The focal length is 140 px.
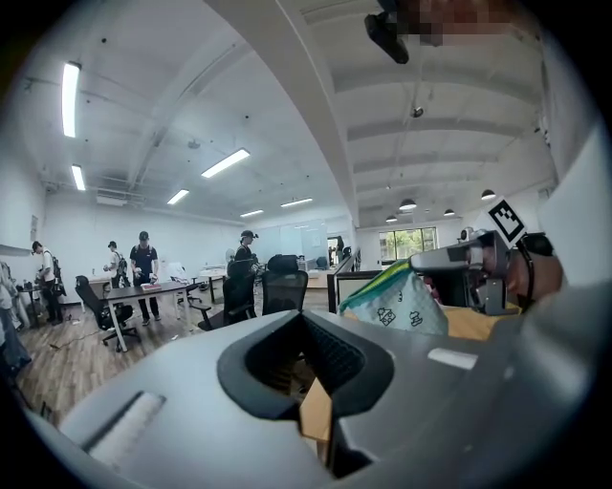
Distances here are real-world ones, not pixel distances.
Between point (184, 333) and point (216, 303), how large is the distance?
165.7 cm

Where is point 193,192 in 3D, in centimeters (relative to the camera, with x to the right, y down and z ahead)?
(-404.4, -186.3, 449.1)

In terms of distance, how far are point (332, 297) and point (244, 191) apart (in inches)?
216.45

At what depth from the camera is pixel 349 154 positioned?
3.630 m

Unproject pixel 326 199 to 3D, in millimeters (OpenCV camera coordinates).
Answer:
(1034, -1832, 5924)

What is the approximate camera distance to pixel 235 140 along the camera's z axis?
2.705 metres

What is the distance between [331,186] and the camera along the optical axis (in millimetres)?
5621

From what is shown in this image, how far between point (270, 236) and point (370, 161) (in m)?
4.954

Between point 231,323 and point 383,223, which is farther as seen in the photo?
point 383,223

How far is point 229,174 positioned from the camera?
398.3 centimetres

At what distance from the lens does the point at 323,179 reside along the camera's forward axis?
508.7 centimetres

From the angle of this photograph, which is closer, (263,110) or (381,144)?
(263,110)

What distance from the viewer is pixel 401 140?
2893 millimetres

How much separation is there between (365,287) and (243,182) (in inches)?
213.37

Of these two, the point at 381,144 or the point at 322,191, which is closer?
the point at 381,144

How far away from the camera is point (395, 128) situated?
2534 mm

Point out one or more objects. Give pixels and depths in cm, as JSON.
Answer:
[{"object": "pouch", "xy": [403, 300], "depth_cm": 17.6}]

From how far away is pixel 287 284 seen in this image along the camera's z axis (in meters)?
1.404
